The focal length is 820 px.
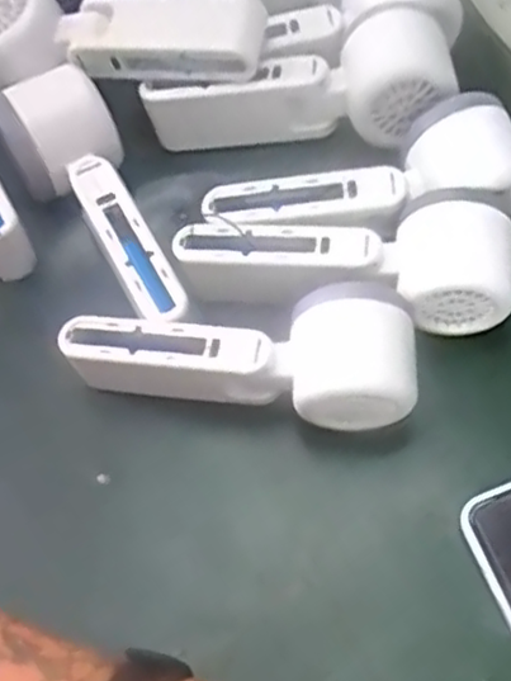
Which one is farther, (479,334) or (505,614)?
(479,334)

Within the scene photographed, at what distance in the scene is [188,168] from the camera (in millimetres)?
482

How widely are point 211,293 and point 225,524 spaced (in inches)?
4.55

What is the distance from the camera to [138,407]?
1.370 feet

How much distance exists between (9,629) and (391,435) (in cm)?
19.4

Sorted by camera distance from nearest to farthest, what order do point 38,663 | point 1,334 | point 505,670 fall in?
1. point 38,663
2. point 505,670
3. point 1,334

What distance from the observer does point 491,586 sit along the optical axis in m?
0.356

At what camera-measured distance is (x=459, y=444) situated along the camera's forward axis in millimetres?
389

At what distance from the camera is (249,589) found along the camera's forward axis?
37.5 centimetres

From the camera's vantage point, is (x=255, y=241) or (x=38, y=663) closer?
(x=38, y=663)

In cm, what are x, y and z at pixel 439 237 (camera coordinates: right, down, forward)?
(8.7, -4.8, 38.8)

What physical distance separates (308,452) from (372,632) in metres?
0.092

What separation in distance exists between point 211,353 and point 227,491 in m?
0.070

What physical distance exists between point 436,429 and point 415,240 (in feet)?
0.304

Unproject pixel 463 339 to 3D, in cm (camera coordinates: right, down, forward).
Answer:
(10.7, 0.0, 41.6)

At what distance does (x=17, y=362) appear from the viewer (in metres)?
0.442

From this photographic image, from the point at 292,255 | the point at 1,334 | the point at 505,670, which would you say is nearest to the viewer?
the point at 505,670

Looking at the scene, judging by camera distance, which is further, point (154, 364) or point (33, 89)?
point (33, 89)

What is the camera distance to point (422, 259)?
394 millimetres

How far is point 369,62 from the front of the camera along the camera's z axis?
0.454 m

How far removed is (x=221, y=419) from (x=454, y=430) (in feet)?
0.381

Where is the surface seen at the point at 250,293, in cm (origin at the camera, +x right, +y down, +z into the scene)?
(-0.2, -2.3, 41.4)

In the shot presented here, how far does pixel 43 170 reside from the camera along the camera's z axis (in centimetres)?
45.3
